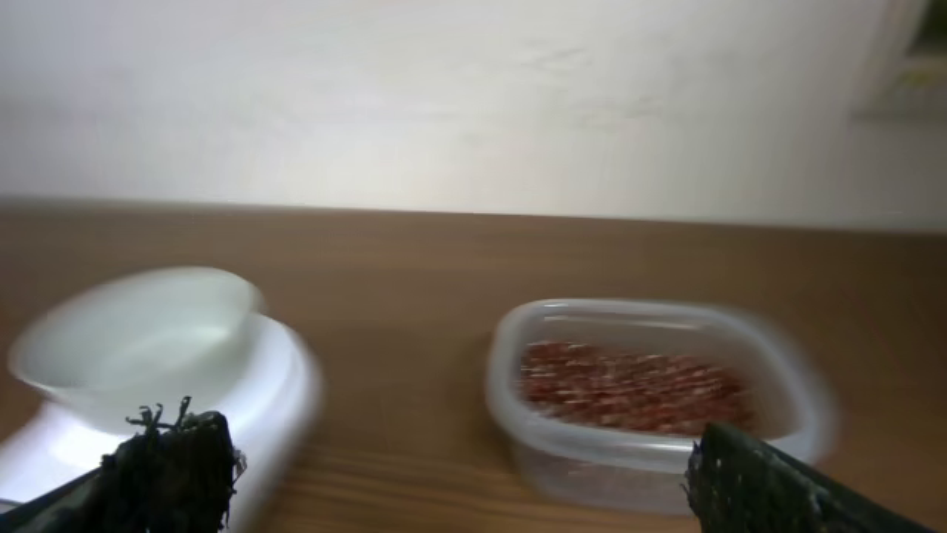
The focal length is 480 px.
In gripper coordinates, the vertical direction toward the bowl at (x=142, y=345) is down.
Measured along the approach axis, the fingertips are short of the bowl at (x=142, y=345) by 7.9 in.
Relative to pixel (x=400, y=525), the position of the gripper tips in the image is higher.
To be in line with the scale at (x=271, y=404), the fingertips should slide 4.8 in to the left.
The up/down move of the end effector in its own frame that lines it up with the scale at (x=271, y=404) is 5.0 in down.
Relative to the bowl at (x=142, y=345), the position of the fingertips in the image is lower.
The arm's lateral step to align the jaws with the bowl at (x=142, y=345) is 8.9 in to the left.
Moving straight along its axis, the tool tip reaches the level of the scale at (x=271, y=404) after 6.2 in.
